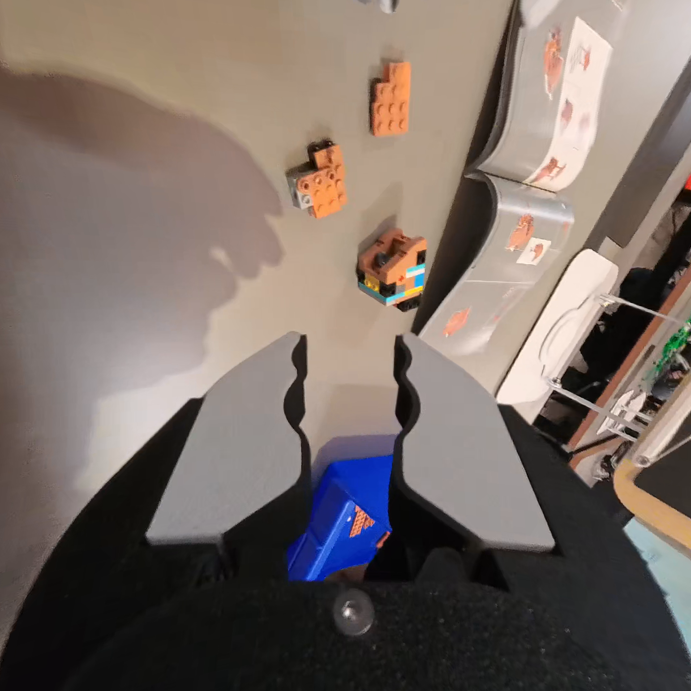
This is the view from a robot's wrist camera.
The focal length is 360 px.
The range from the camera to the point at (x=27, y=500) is 204 mm.
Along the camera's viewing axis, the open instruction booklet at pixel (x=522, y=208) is 269 mm out.
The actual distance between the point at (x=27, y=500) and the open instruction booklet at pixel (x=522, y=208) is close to 369 mm.
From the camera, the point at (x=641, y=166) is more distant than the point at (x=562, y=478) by 341 mm.
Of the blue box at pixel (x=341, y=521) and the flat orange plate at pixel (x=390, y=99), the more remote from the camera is the blue box.
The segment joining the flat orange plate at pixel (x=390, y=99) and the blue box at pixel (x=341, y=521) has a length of 308 mm.
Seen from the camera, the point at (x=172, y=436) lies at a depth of 82 mm.
